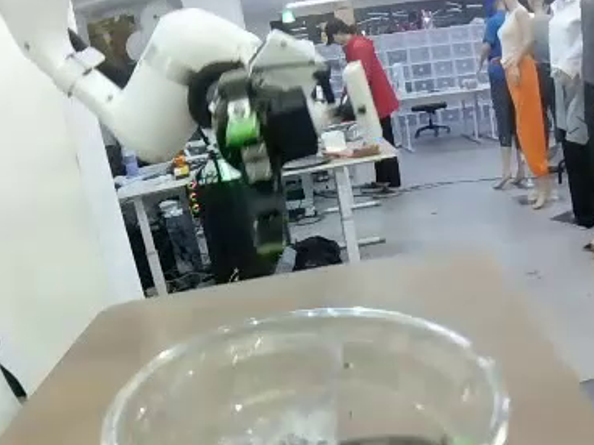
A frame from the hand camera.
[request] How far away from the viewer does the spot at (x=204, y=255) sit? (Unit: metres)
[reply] Around 3.50 metres
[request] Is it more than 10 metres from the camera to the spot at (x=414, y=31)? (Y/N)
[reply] N
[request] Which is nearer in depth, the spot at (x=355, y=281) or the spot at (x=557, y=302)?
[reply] The spot at (x=355, y=281)
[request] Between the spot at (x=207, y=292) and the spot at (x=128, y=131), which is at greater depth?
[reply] The spot at (x=207, y=292)
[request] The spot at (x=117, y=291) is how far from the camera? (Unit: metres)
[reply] Around 1.83 metres
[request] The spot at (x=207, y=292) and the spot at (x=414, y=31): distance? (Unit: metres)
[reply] Around 5.01 metres
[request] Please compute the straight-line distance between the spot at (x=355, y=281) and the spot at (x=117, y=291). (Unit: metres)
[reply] Around 1.24 metres
